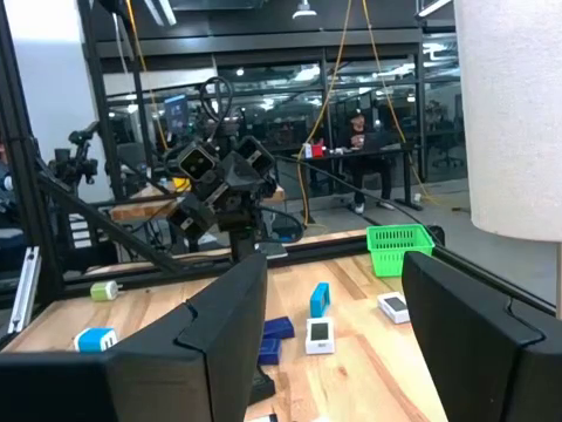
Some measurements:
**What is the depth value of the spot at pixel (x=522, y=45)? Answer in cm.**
25

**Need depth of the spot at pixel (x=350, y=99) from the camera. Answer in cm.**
433

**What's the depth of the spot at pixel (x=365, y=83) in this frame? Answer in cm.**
432

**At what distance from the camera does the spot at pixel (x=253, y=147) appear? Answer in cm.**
60

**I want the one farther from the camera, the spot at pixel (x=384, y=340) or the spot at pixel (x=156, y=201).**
spot at pixel (x=156, y=201)

